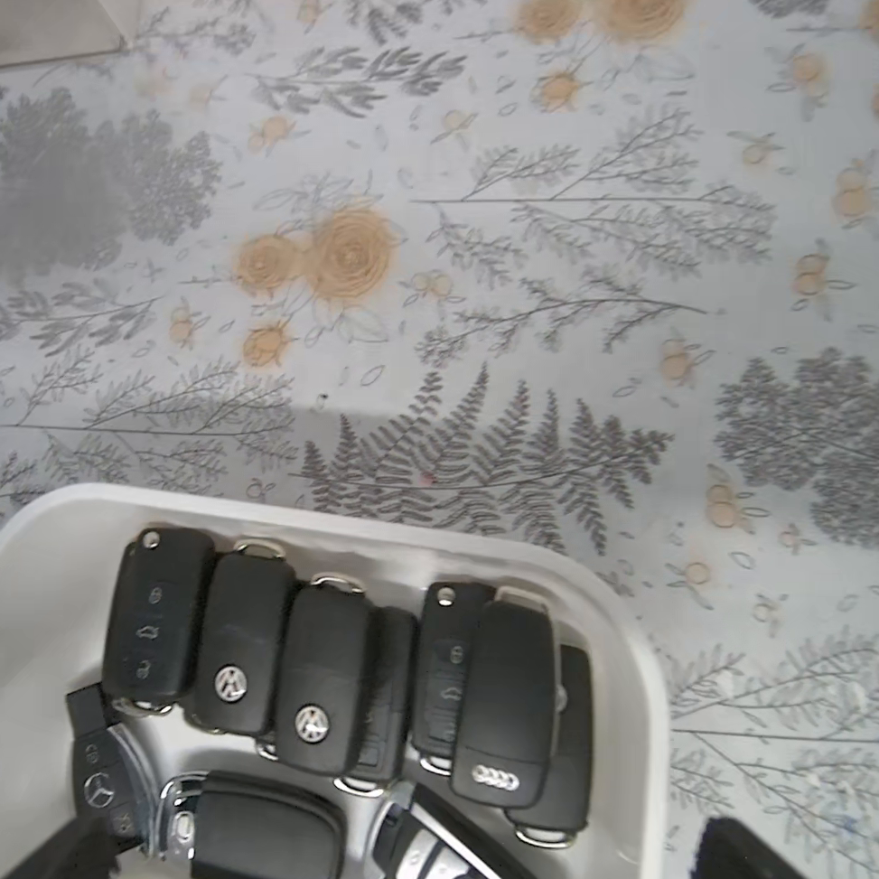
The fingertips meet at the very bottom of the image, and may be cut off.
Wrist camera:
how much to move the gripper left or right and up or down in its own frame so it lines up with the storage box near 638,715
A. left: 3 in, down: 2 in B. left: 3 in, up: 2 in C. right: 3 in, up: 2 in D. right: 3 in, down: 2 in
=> D
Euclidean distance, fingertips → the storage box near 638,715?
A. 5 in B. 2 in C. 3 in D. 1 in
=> A
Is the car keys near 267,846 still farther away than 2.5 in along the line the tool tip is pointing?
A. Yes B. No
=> A
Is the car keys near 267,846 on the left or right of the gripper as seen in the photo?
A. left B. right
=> A
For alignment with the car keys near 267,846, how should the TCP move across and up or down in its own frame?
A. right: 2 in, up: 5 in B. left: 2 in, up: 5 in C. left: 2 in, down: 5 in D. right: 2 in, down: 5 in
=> C
